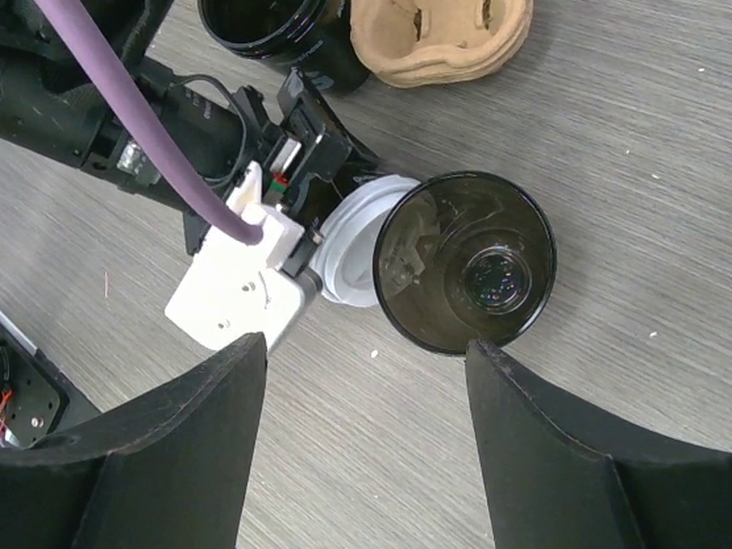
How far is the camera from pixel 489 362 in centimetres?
12.3

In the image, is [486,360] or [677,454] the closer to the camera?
[677,454]

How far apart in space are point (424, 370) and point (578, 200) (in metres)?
0.14

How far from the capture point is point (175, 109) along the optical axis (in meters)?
0.23

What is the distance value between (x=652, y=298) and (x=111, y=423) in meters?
0.29

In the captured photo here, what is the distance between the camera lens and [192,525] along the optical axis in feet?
0.30

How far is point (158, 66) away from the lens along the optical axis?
0.737 ft

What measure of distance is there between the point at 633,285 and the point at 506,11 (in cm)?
17.0

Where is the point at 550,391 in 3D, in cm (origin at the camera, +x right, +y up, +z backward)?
(3.6, -2.3, -9.8)

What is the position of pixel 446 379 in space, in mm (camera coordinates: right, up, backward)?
(53, -69, -334)

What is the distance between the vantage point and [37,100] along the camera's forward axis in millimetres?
196

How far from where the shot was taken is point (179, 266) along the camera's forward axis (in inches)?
17.49

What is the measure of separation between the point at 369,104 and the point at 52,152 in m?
0.23

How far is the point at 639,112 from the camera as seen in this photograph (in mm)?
303

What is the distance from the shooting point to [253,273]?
19.3 centimetres

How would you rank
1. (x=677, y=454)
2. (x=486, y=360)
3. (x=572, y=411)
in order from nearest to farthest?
(x=677, y=454) → (x=572, y=411) → (x=486, y=360)

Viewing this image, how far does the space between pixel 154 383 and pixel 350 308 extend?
7.82 inches

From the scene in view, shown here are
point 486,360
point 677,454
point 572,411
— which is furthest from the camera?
point 486,360

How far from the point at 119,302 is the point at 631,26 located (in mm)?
454

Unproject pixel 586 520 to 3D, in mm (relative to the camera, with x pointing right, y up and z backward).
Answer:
(29, -33, -67)

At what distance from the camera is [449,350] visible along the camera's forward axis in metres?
0.24

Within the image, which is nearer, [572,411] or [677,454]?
[677,454]
